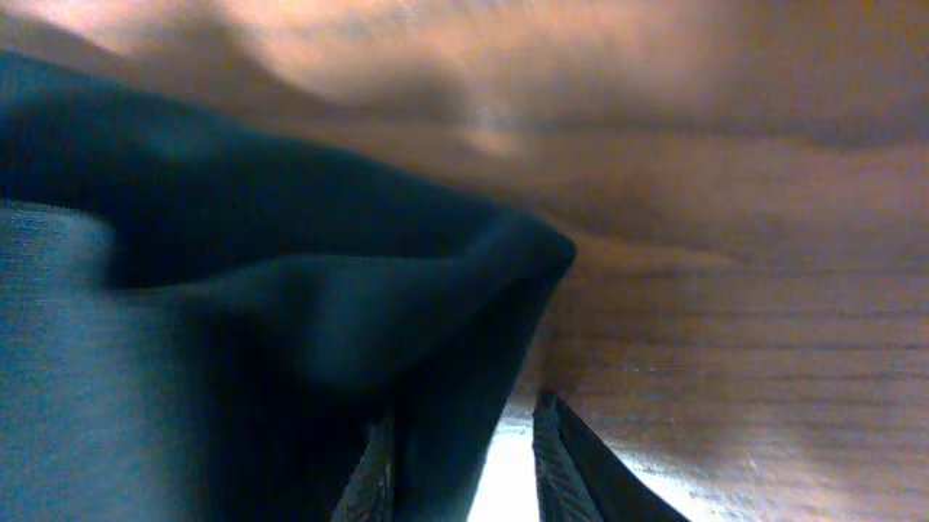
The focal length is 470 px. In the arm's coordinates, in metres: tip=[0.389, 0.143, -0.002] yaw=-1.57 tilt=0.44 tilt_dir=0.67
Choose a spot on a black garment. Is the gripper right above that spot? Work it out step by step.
Black garment: pixel (259, 290)
Spot straight below the gripper: (467, 419)
Error right in the image ≈ -0.047 m
Error up in the image ≈ 0.027 m
Image right, in the arm's axes = (cos(yaw), sin(yaw)) = (cos(-1.57), sin(-1.57)) = (0.001, -1.000)
Image up, in the arm's axes = (-sin(yaw), cos(yaw)) = (1.000, 0.001)
Move = error right * image right + error up * image up = -0.047 * (0.001, -1.000) + 0.027 * (1.000, 0.001) = (0.027, 0.047) m
New position = tip + move = (0.389, 0.143) + (0.027, 0.047) = (0.416, 0.190) m
Length of the move = sqrt(0.027^2 + 0.047^2) = 0.054 m
Lined up (within 0.02 m)? 0.054 >= 0.02, so no
